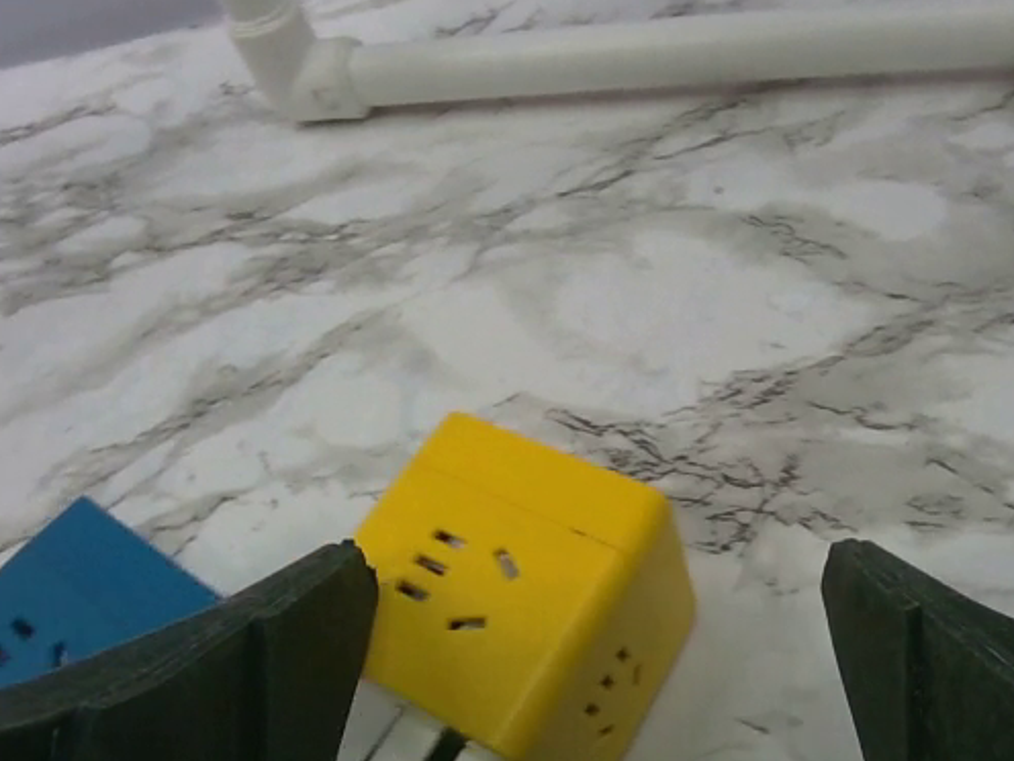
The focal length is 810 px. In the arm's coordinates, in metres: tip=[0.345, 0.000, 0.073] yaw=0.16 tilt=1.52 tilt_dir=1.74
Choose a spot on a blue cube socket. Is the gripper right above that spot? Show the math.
Blue cube socket: pixel (84, 588)
Where the gripper would land: (601, 577)
Error right in the picture ≈ -0.112 m
Error up in the picture ≈ 0.008 m
Picture right, in the arm's axes = (cos(yaw), sin(yaw)) = (cos(0.16), sin(0.16)) = (0.987, 0.159)
Picture up, in the arm's axes = (-sin(yaw), cos(yaw)) = (-0.159, 0.987)
Move = error right × picture right + error up × picture up = -0.112 × (0.987, 0.159) + 0.008 × (-0.159, 0.987) = (-0.112, -0.010) m
New position = tip + move = (0.345, 0.000) + (-0.112, -0.010) = (0.233, -0.010) m
Distance to move = √((-0.112)² + (-0.010)²) = 0.112 m
Lined up (within 0.02 m)? 0.112 ≥ 0.02, so no
